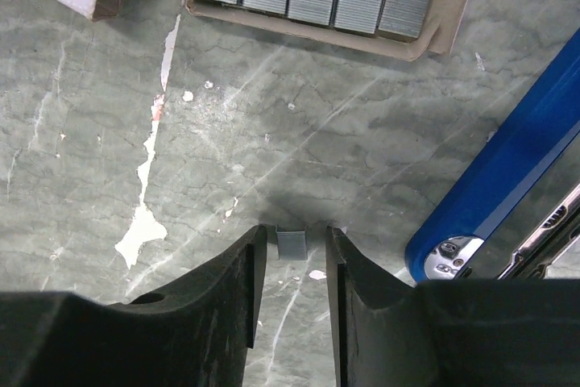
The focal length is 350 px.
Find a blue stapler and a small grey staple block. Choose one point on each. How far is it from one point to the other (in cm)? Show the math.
Blue stapler: at (525, 137), depth ≈ 12.0 cm
Small grey staple block: at (291, 243), depth ≈ 15.4 cm
Gap in the image plane ≈ 9.3 cm
Depth gap = 15.4 − 12.0 = 3.4 cm
Total distance = √(gap in the image plane² + depth gap²) = √(9.3² + 3.4²) = 9.9 cm
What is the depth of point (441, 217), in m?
0.14
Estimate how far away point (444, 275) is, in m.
0.15
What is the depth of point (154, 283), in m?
0.17
